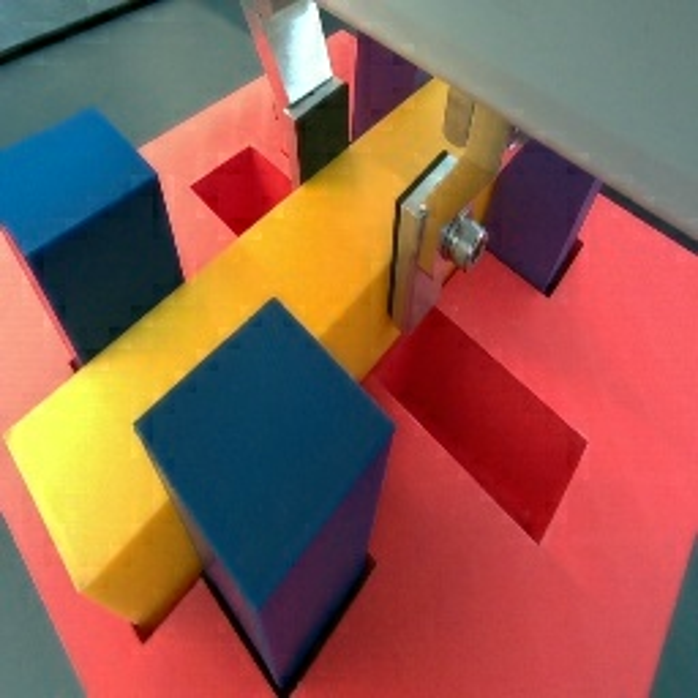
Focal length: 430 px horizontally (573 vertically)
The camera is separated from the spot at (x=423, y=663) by 102 mm.
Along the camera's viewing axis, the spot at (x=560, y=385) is 143 mm out.
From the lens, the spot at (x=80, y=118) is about 104 mm away.
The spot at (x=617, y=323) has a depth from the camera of 158 mm.
